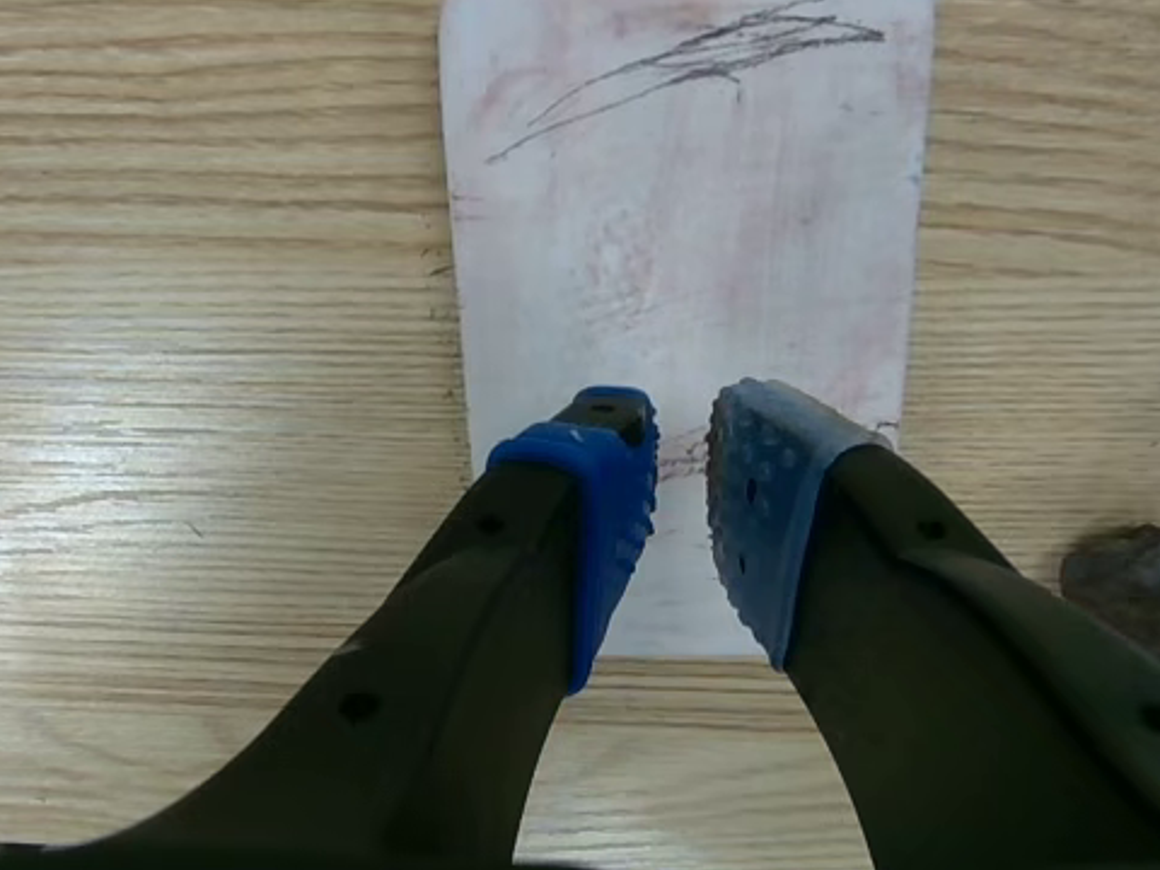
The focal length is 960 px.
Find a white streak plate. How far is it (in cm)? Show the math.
Position in the image: (685, 189)
Edges: (462, 304), (909, 304)
Apparent size = 909 - 462 = 447 px
Actual size: about 5.6 cm
Distance from the camera = focal length * actual size / apparent size = 960 * 5.6 / 447 = 12.0 cm
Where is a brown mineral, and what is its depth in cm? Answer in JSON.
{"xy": [1156, 593], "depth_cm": 13.7}
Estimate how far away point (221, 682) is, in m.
0.166
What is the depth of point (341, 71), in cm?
12.5
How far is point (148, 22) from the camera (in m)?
0.125
